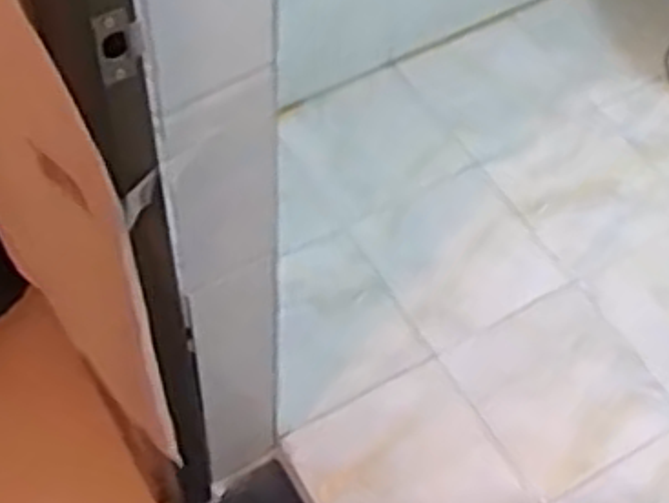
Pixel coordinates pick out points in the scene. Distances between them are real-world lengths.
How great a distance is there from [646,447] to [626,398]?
0.088 metres

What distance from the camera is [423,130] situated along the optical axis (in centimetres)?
212.5

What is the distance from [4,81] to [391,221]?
77.7cm

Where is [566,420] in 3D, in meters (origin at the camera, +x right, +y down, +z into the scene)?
(0.406, 0.295, 1.824)

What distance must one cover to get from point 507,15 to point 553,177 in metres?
0.426

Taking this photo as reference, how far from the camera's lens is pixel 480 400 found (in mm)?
1861

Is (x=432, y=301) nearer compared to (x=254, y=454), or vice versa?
(x=254, y=454)

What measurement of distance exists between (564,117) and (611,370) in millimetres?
645

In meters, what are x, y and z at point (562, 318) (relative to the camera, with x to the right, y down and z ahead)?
(0.410, 0.119, 1.865)

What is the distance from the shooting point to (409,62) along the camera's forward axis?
2220 mm

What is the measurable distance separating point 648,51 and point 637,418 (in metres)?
0.902

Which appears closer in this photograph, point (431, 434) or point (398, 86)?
point (431, 434)

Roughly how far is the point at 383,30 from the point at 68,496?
1.090 meters

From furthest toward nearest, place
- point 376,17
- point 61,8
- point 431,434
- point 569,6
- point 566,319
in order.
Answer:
point 569,6, point 376,17, point 566,319, point 431,434, point 61,8

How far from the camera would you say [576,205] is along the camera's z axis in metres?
2.052

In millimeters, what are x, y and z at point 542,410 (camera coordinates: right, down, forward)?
(366, 280, 1833)

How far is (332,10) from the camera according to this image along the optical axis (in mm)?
1968

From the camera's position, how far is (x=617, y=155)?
85.21 inches

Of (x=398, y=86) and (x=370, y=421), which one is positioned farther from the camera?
(x=398, y=86)

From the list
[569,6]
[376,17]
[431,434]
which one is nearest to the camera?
[431,434]

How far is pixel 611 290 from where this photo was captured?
195.6cm

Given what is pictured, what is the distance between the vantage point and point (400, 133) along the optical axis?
209.6 centimetres

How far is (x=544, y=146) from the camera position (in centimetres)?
216.5
